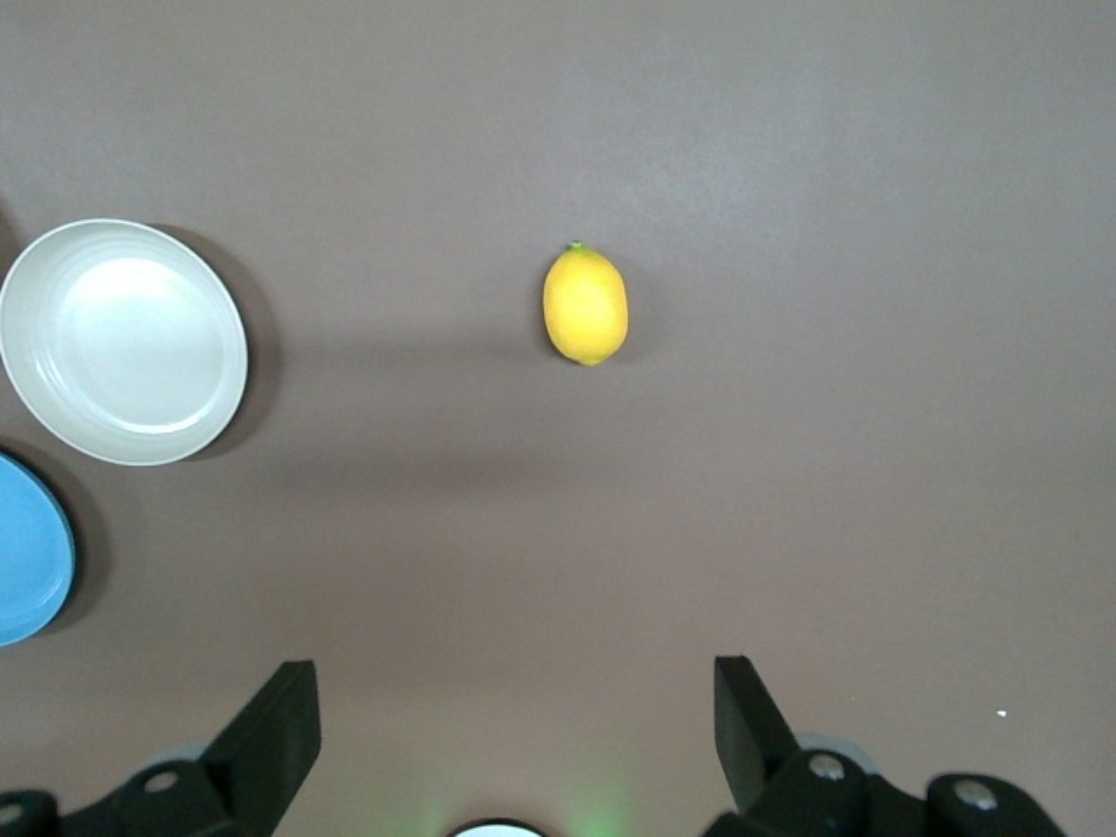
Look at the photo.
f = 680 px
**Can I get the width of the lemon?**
0.062 m

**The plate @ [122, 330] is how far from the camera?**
0.546 m

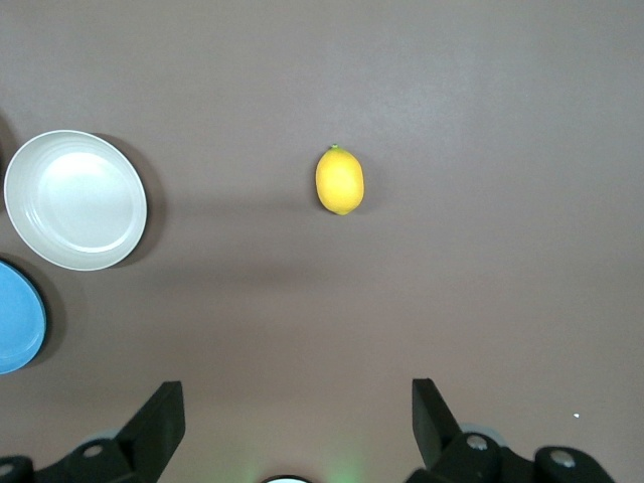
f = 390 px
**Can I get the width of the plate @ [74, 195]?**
0.198 m

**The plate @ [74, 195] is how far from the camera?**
0.553 m

